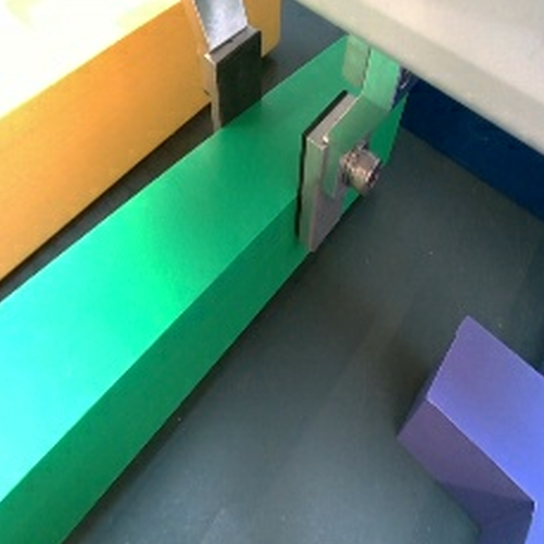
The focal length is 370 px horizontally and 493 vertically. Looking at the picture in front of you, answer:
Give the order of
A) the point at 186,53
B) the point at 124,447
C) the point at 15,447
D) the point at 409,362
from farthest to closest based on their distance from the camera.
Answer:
the point at 186,53, the point at 409,362, the point at 124,447, the point at 15,447

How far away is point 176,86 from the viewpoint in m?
0.190

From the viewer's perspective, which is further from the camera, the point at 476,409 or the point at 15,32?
the point at 15,32

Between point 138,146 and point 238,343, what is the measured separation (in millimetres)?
96

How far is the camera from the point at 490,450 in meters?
0.109

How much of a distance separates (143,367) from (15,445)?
32 millimetres

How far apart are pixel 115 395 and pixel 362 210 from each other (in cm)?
13.6

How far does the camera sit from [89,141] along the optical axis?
0.162 m

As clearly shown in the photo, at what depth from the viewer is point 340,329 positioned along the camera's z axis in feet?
0.519

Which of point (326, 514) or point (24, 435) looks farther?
point (326, 514)

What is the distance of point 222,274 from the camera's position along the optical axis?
4.52 inches

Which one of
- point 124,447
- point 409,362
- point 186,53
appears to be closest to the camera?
point 124,447

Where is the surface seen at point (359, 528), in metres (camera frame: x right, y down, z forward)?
(0.029, 0.064, 0.125)

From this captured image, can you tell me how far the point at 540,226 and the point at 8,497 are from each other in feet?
0.757

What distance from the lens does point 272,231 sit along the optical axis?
0.424 ft

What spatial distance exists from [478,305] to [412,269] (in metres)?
0.030

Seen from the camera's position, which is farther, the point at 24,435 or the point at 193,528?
the point at 193,528

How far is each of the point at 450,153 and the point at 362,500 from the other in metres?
0.152

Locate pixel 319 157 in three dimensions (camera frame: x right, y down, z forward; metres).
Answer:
(0.015, -0.027, 0.116)

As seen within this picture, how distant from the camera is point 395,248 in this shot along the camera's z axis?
18.0 cm

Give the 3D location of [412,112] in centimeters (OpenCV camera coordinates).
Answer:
(8.0, -6.9, 21.4)

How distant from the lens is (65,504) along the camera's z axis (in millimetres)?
101

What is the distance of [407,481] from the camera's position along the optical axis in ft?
0.436
